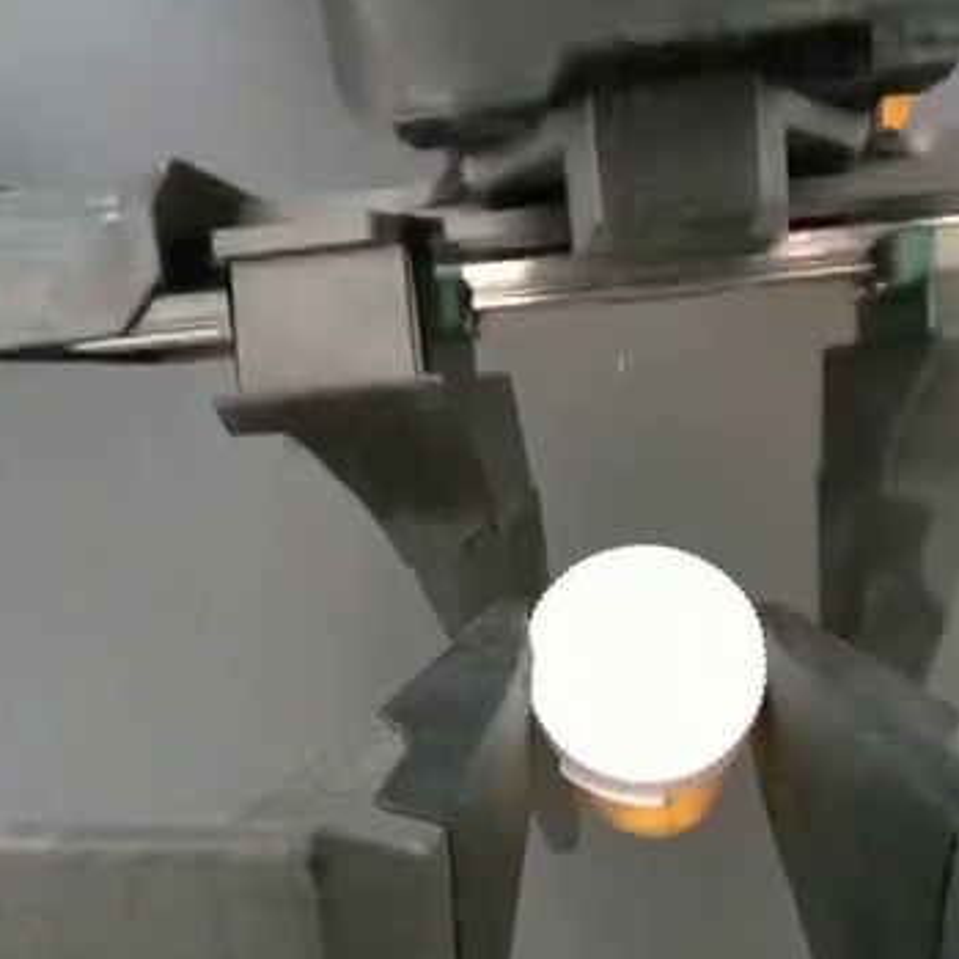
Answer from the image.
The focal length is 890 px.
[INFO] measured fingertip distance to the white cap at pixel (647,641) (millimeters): 14
